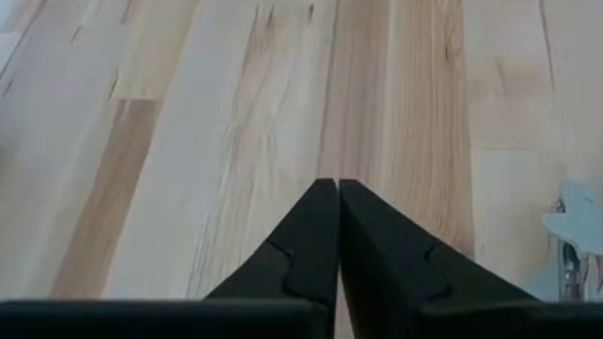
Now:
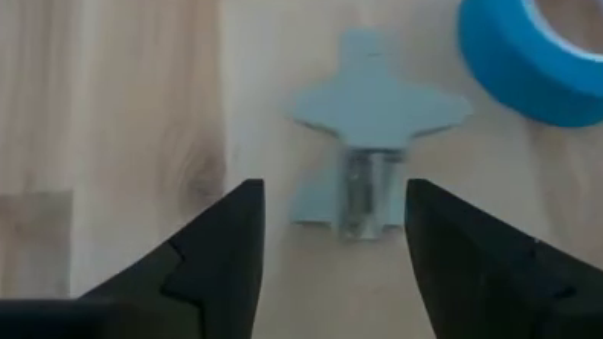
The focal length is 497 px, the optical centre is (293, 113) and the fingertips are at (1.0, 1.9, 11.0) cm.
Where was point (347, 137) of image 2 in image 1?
[579, 246]
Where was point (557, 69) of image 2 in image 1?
out of view
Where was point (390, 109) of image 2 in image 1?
out of view
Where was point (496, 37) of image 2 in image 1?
out of view
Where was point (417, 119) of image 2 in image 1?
out of view
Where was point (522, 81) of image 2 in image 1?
out of view
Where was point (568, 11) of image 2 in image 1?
out of view
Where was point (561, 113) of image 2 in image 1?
out of view
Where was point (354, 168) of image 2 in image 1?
[568, 268]
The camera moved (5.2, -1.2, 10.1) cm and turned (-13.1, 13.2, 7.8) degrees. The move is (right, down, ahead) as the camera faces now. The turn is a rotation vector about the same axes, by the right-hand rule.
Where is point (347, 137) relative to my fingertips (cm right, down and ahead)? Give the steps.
Same point in image 1: (579, 246)
Lens distortion: small
With the camera's turn undone = (579, 246) rotated by (13.1, -13.2, -7.8) degrees = (443, 95)
Parallax in x = 443 - 347 = 96 px
Pixels from centre = 443 - 293 = 150 px
Depth = (focal length × move right - pixels from centre × move ahead) / parallax = (497 × 5.2 - 150 × 10.1) / 96 = (2584.4 - 1515) / 96 = 1069.4 / 96 = 11.1 cm
Right of the camera = (x - centre x) × depth / focal length = (347 - 293) × 11.1 / 497 = 1.2 cm
Down from the camera = (y - centre y) × depth / focal length = (137 - 113) × 11.1 / 497 = 0.5 cm
From the fingertips = (right, down, depth) - fingertips = (1.2, 0.5, 11.1) - (1.0, 1.9, 11.0) = (0.2, -1.4, 0.1) cm
Between the fingers? maybe
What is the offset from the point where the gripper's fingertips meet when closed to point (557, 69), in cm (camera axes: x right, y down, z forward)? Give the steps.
Same point in image 1: out of view, so can't triangulate
Depth ≈ 12.5 cm
Right of the camera = (x - centre x) × depth / focal length = (557 - 293) × 12.5 / 497 = 6.6 cm
Down from the camera = (y - centre y) × depth / focal length = (69 - 113) × 12.5 / 497 = -1.1 cm
From the fingertips = (right, down, depth) - fingertips = (6.6, -1.1, 12.5) - (1.0, 1.9, 11.0) = (5.6, -3.0, 1.5) cm
Between the fingers? no
